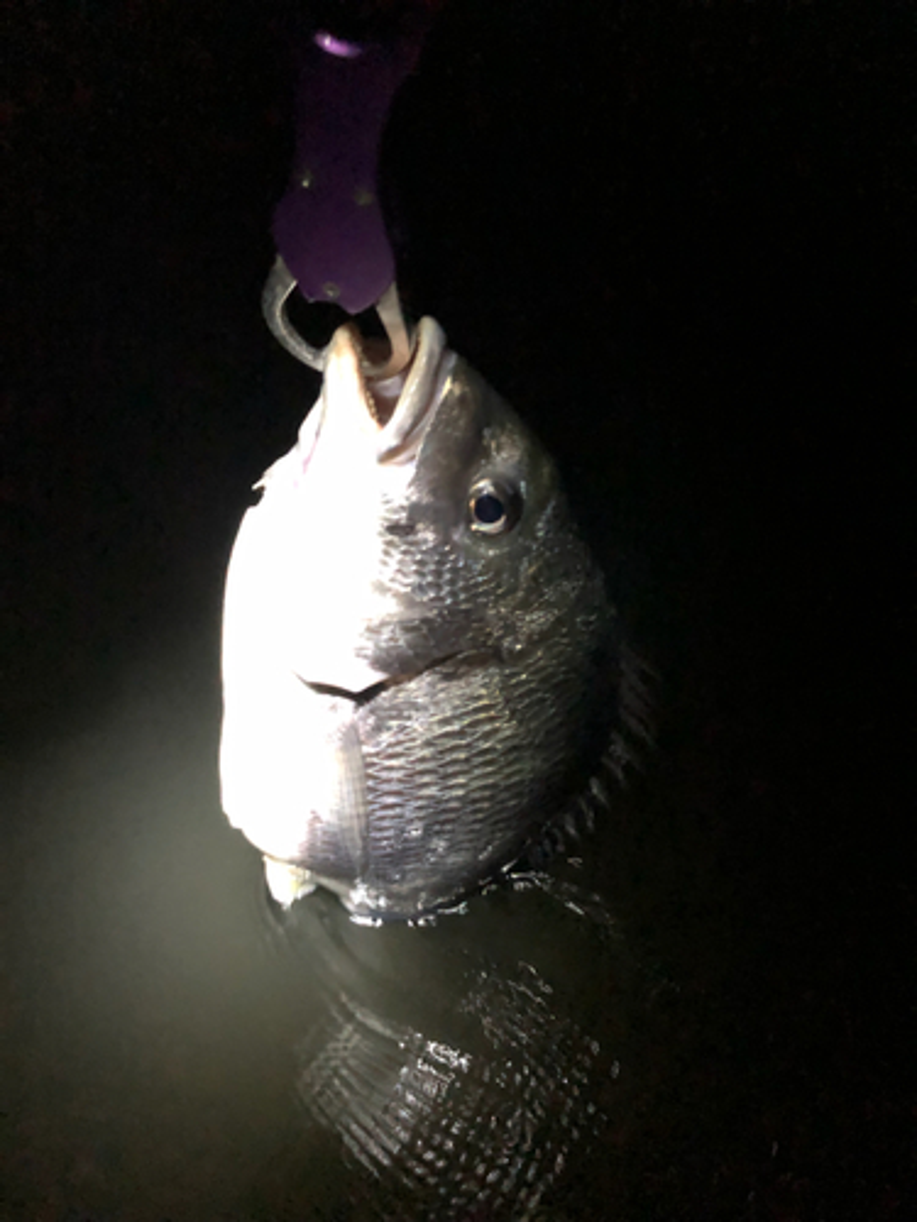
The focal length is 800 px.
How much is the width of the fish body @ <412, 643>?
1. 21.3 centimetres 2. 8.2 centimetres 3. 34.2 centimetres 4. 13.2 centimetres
4
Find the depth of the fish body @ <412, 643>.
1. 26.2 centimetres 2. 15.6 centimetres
1
